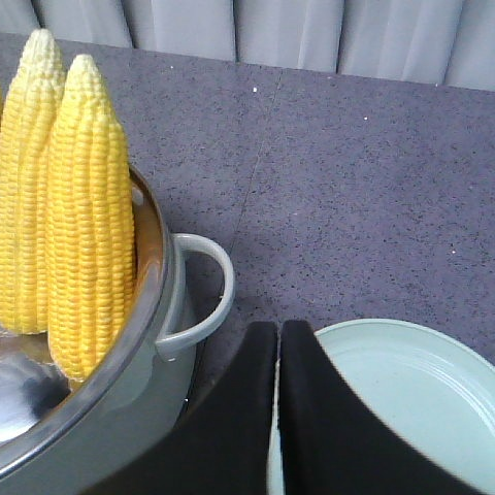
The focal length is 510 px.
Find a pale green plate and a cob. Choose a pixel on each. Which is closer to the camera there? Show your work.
Pale green plate: pixel (441, 397), depth ≈ 36.1 cm
Cob: pixel (34, 97), depth ≈ 29.3 cm
Depths: 29.3 < 36.1
Closer to the camera: cob
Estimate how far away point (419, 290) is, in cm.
43.3
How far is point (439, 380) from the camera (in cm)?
36.5
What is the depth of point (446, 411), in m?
0.355
